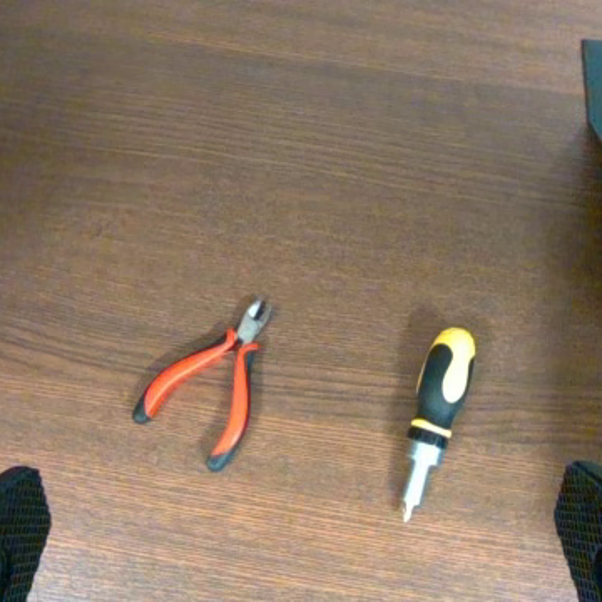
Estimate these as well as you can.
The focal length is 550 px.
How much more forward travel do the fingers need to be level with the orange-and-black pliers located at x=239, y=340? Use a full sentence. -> The forward distance from the fingertips along the gripper's pointing direction to the orange-and-black pliers located at x=239, y=340 is 23.4 cm.
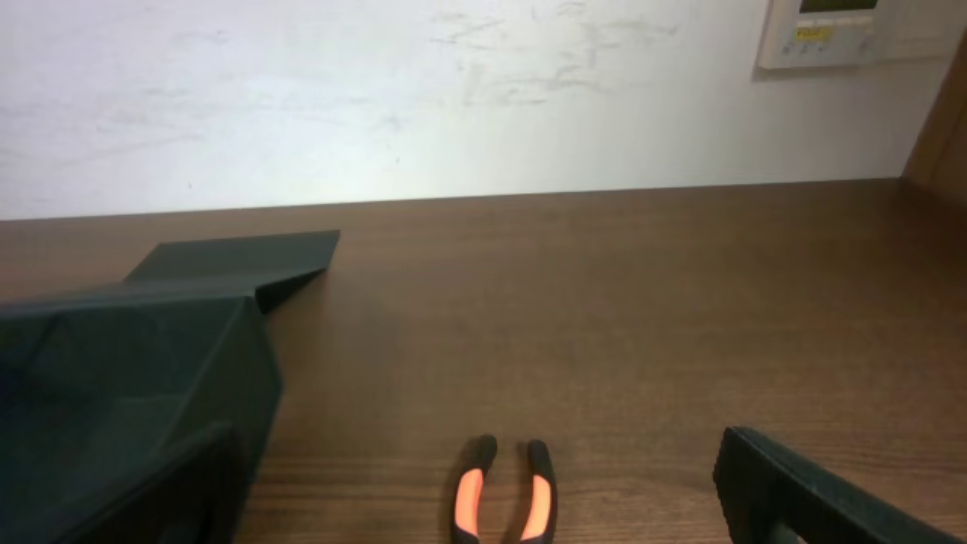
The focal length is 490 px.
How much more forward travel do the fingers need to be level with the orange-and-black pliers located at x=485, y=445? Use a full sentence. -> The forward distance from the fingertips along the gripper's pointing direction to the orange-and-black pliers located at x=485, y=445 is 14.9 cm.
